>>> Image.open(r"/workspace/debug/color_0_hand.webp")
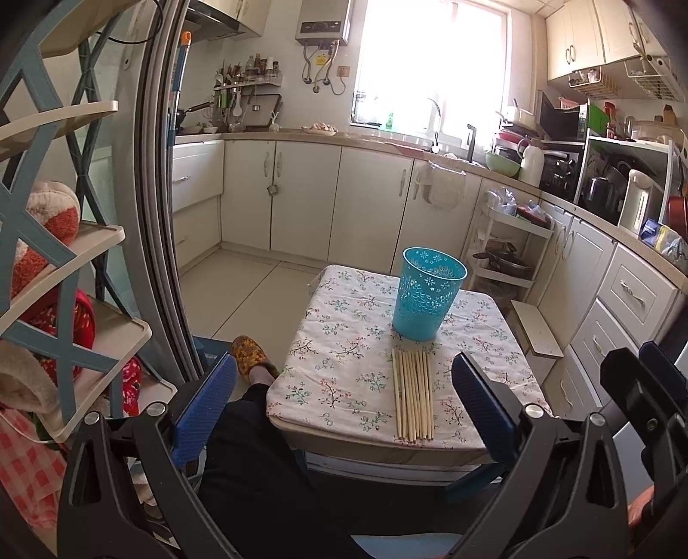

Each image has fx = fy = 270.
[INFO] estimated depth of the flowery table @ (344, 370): 42.7 cm.
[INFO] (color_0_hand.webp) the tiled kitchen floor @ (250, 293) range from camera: 129.7 cm.
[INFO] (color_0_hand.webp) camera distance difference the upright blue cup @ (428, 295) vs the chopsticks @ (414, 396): 7.1 cm.
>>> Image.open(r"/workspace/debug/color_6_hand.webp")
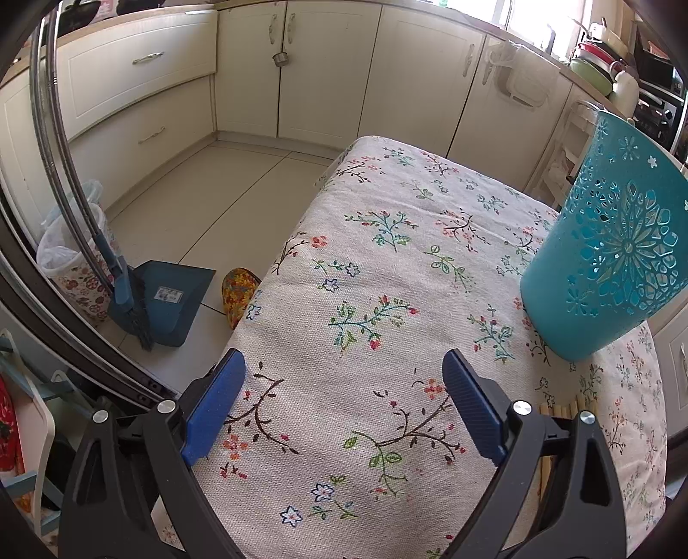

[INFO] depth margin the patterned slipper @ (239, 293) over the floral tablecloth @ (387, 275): 35.8 cm.
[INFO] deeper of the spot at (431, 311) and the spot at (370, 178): The spot at (370, 178).
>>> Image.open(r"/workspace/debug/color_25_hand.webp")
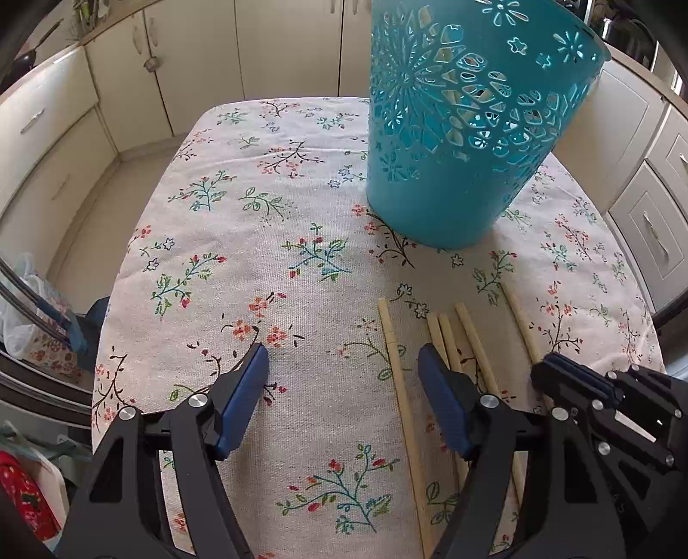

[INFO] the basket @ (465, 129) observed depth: 8.7 cm.
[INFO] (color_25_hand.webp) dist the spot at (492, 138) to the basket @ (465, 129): 1.2 cm.
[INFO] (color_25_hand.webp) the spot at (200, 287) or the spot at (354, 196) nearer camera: The spot at (200, 287).
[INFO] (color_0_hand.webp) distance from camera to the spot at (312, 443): 33.5 cm.
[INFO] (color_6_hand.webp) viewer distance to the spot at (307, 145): 106.1 cm.
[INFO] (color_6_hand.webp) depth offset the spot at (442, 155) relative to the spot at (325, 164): -15.6 cm.
